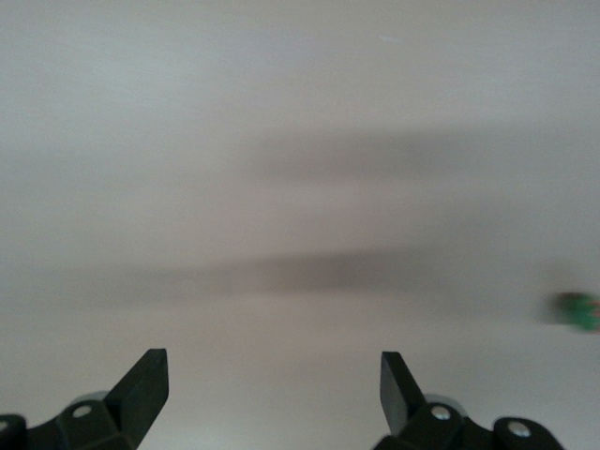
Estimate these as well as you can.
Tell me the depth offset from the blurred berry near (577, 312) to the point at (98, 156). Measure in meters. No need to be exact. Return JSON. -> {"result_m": -0.05}
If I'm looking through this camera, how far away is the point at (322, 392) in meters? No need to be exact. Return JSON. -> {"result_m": 0.32}
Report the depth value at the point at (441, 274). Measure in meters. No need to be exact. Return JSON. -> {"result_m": 0.28}
